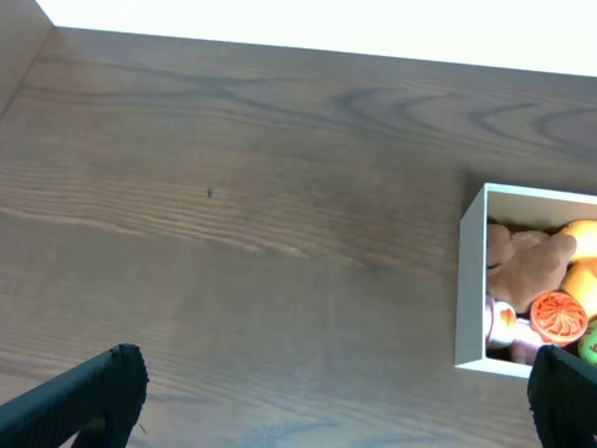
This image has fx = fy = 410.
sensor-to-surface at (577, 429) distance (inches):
3.0
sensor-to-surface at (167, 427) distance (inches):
18.0
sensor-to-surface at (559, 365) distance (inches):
3.2
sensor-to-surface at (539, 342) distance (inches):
15.4
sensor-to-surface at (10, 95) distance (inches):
26.3
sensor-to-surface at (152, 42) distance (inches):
27.2
